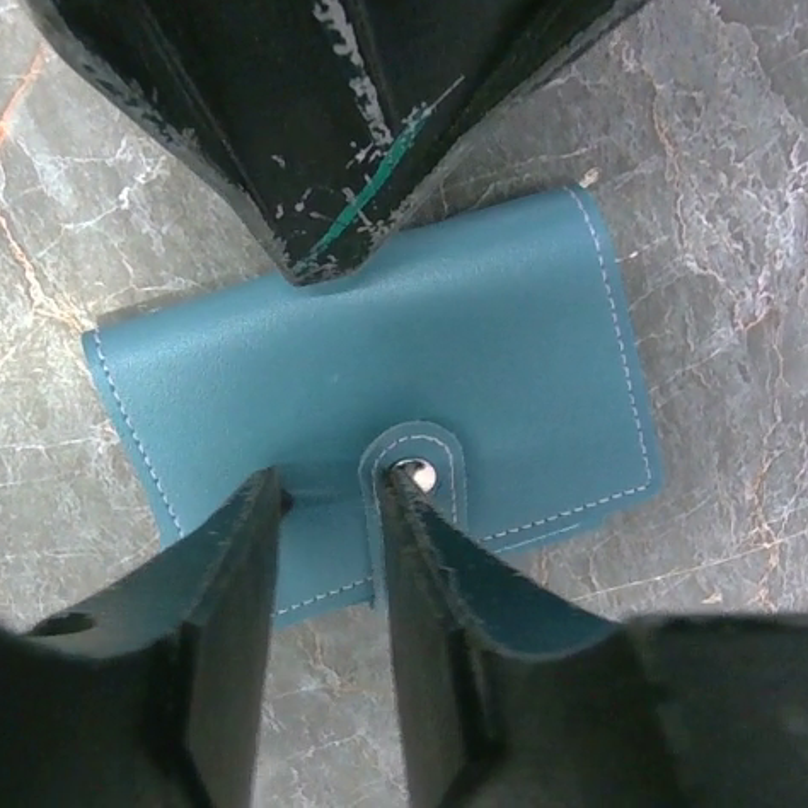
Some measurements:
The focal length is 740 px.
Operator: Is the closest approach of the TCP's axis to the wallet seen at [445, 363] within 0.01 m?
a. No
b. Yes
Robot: a.
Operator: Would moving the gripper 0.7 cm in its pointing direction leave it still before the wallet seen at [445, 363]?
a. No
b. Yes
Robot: b.
